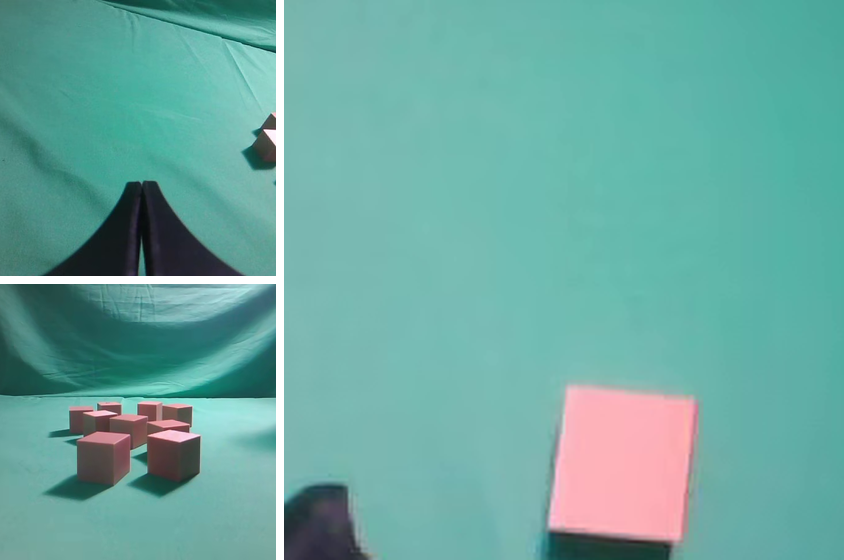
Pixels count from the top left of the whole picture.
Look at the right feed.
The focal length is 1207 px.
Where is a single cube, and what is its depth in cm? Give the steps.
Location: (623, 464)
Edges: (615, 537), (631, 390)
Size in the image = √((631 − 615)² + (537 − 390)²) = 148 px
Actual size ≈ 3.2 cm
Depth = focal length × actual size ÷ size in the image = 1207 × 3.2 ÷ 148 = 26.1 cm
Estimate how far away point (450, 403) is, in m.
0.288
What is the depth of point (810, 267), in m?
0.305
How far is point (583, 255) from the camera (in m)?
0.299
